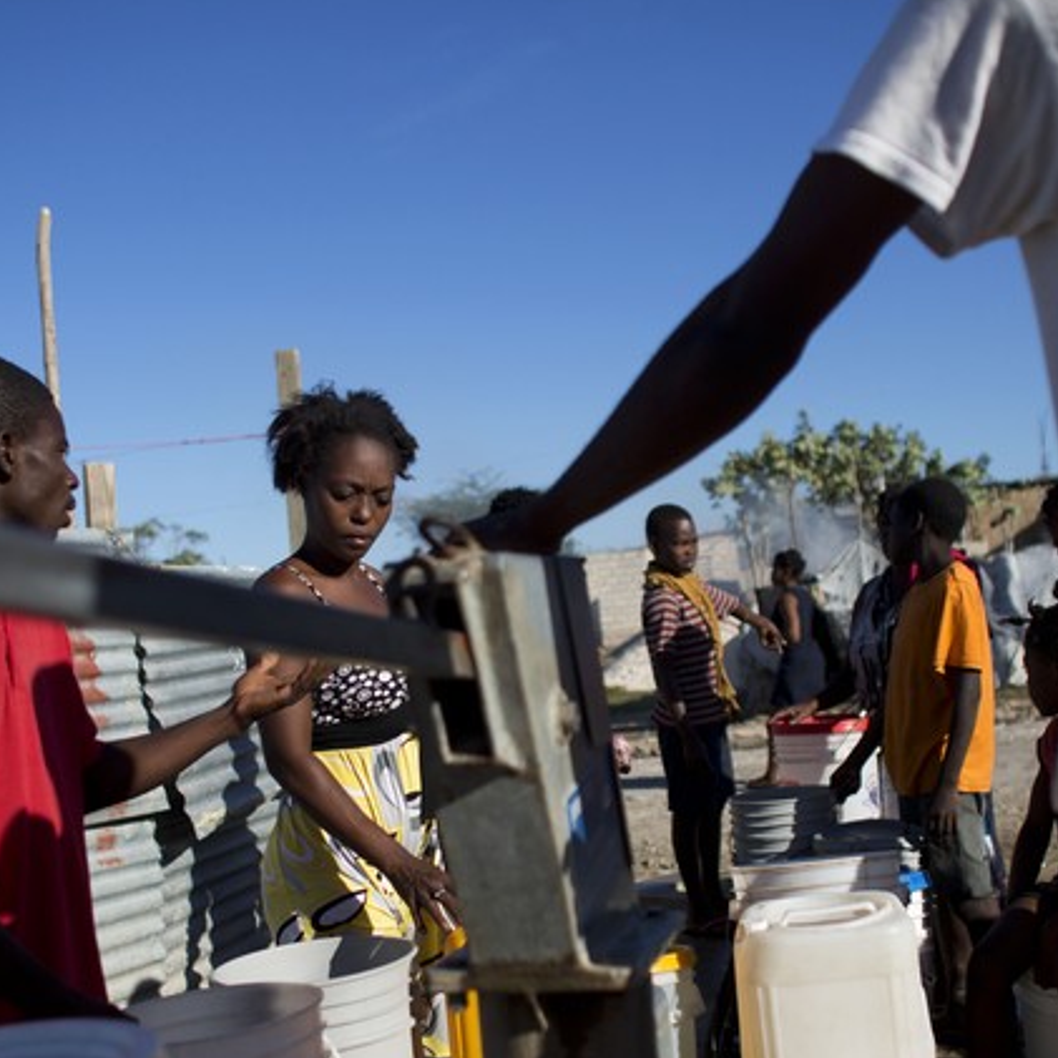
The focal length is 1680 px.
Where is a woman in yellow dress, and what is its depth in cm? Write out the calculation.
Pixel: (358, 707)
Endpoints: (332, 390), (358, 928)
Size in the image = √((358 - 332)² + (928 - 390)²) = 539 px
Real size ≈ 96.7 cm
Depth = focal length · real size / size in the image = 1680 · 96.7 / 539 = 301.4 cm
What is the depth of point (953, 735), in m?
3.98
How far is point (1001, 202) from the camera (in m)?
1.32
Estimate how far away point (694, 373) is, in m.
1.42
